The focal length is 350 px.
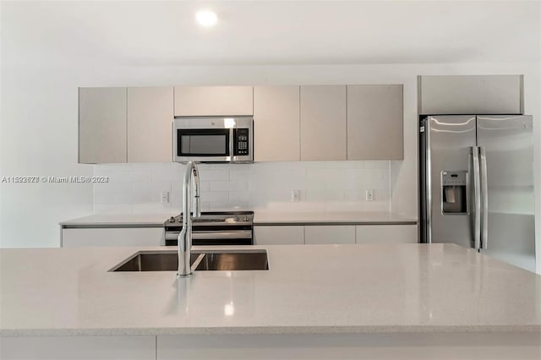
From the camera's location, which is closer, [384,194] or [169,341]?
[169,341]

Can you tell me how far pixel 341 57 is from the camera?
134 inches

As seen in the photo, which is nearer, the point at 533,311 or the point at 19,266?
the point at 533,311

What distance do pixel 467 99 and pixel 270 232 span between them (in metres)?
2.15

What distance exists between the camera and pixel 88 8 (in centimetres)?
239

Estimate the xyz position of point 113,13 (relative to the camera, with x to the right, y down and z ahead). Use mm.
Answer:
(-1111, -1183, 2469)

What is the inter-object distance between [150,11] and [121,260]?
1.77 metres

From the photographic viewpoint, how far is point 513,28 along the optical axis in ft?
9.20

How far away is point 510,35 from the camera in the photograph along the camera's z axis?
9.70ft

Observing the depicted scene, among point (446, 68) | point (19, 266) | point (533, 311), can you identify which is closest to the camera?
point (533, 311)

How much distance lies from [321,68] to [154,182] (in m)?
2.11

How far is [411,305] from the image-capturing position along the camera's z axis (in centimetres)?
104

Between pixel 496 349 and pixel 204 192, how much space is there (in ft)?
9.69

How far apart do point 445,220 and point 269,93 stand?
1915 millimetres

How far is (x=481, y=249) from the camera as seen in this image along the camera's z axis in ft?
9.66

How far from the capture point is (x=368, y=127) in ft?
10.7

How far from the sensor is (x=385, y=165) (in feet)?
11.9

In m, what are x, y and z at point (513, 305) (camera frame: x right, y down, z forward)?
(0.72, 0.37, 1.03)

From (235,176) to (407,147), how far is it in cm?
170

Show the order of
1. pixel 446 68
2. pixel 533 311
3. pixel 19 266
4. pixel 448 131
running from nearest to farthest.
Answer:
1. pixel 533 311
2. pixel 19 266
3. pixel 448 131
4. pixel 446 68

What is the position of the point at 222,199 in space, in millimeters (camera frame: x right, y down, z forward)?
(-495, 206, 3613)

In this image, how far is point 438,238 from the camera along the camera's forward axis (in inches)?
116

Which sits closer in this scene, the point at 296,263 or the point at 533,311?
the point at 533,311
